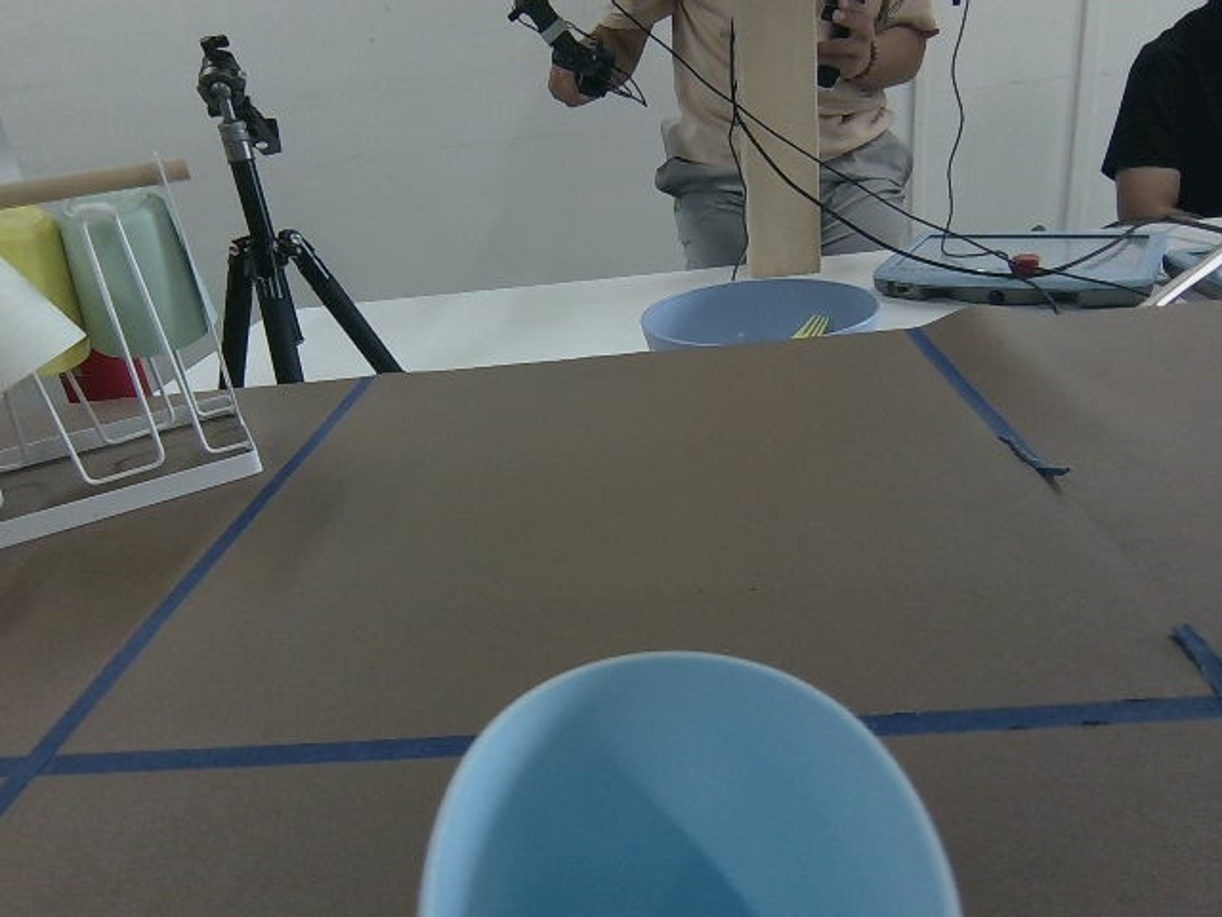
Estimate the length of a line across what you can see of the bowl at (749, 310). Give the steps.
Actual span ≈ 19.8 cm
Opposite edges: (641, 320), (877, 301)
Apparent span = sqrt((877 - 641)^2 + (320 - 301)^2) = 237 px
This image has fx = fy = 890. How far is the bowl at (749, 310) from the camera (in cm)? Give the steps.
Distance = focal length * actual span / apparent span = 890 * 19.8 / 237 = 74.4 cm
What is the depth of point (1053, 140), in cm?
235.4
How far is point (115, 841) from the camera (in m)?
0.27
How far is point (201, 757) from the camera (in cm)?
30.4
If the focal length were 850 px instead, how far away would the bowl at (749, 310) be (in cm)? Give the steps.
Distance = focal length * actual span / apparent span = 850 * 19.8 / 237 = 71.0 cm
